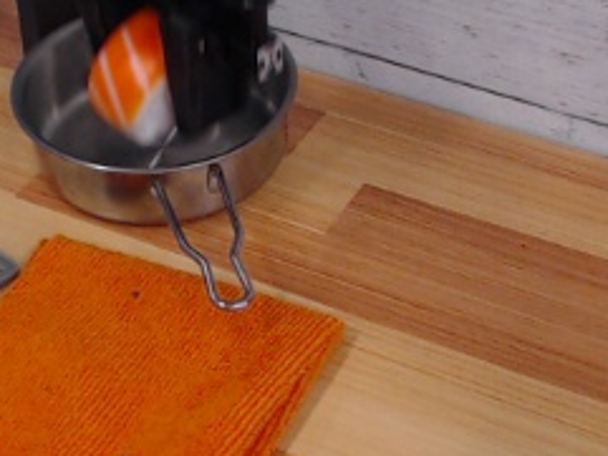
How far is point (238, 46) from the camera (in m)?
0.470
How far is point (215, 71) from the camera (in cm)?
49.9
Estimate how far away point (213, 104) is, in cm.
50.7
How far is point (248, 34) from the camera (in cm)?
46.6
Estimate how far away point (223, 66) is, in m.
0.486
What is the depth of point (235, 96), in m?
0.513
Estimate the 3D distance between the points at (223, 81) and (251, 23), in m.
0.045
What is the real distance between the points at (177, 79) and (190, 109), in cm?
1.1
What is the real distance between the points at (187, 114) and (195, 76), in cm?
2.0
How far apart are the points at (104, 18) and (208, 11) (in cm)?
5.4
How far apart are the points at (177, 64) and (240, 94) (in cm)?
3.3
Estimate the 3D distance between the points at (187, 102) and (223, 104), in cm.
2.0
